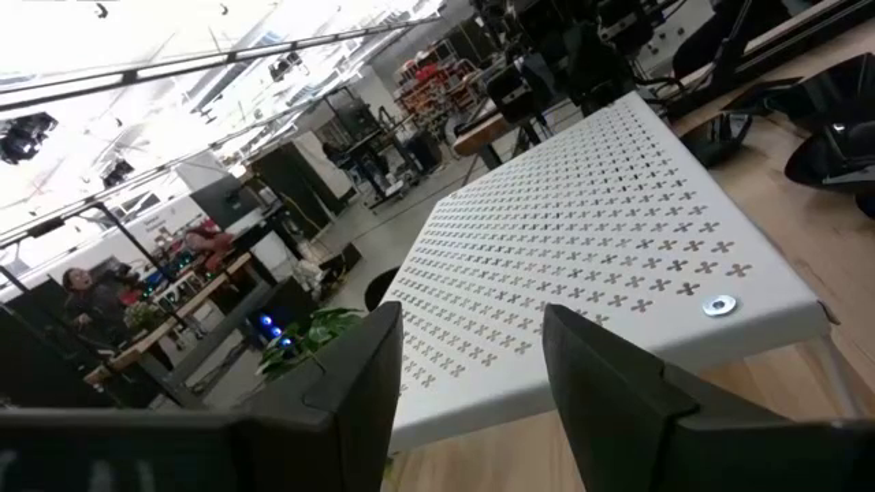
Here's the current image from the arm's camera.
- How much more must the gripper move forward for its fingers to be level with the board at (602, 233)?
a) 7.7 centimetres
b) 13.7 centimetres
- b)
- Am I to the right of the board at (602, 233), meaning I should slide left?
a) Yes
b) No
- b)
